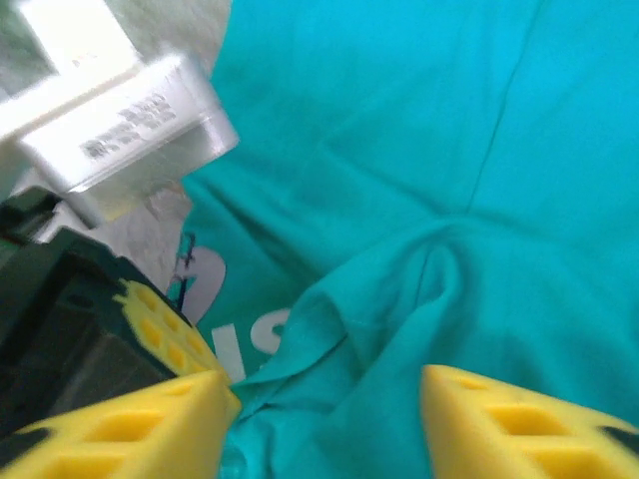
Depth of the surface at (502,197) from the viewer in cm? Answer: 18.9
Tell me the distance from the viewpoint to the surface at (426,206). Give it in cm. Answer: 19.4
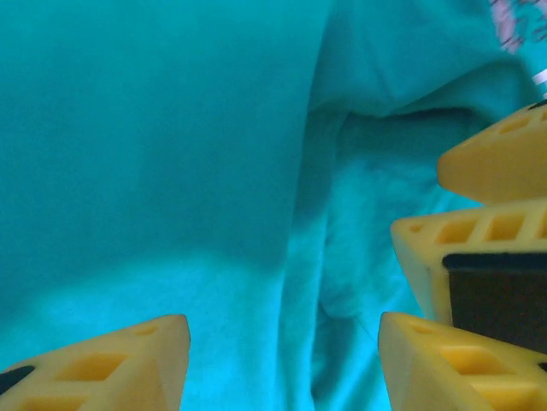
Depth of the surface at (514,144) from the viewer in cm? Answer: 11.2
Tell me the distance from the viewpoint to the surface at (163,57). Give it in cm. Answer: 12.1
